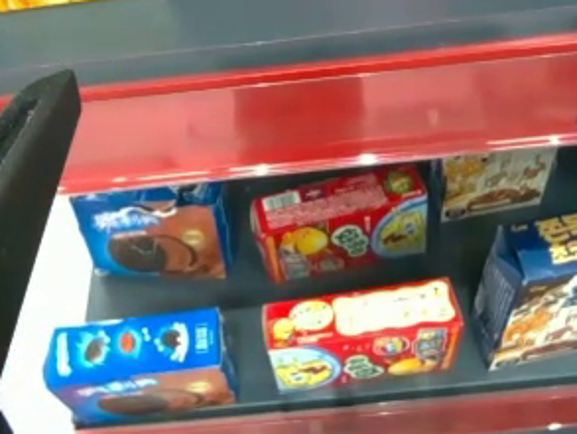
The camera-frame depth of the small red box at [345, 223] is 53.2 centimetres.
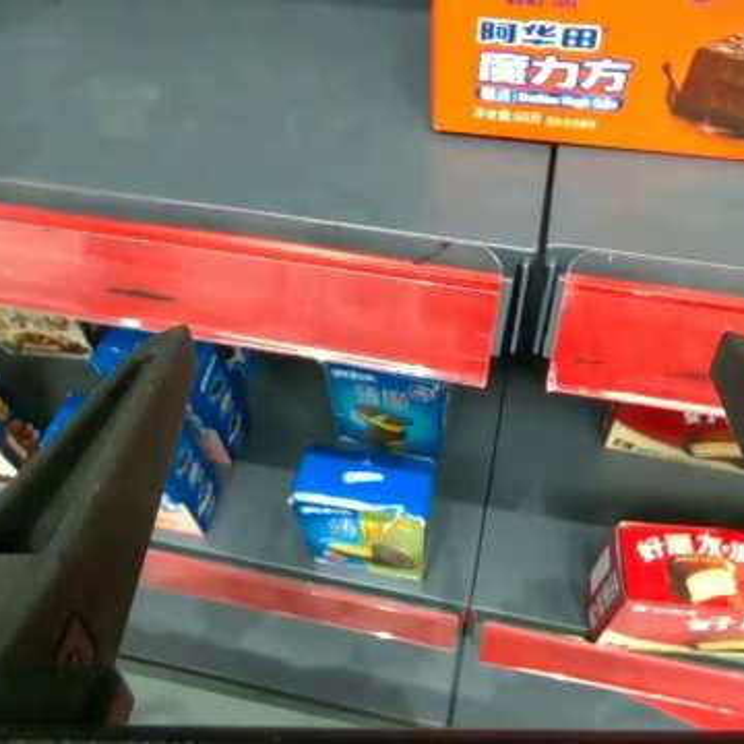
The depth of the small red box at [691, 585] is 45.2 centimetres.
